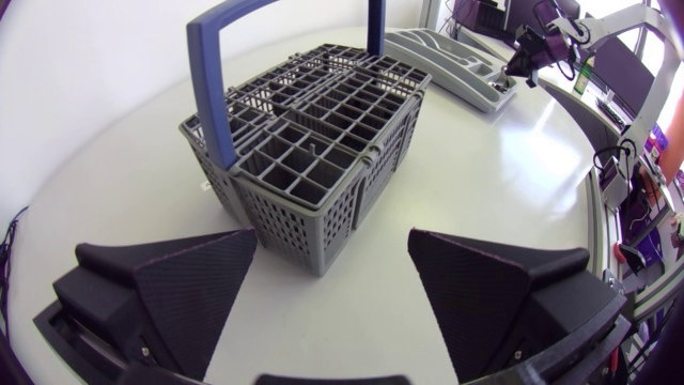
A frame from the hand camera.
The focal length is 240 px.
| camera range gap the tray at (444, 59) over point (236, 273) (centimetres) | 40 |
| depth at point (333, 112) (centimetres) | 18 |
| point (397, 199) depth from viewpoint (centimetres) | 27 |
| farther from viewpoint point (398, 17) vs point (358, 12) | point (398, 17) |
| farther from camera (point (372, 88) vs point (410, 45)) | point (410, 45) |
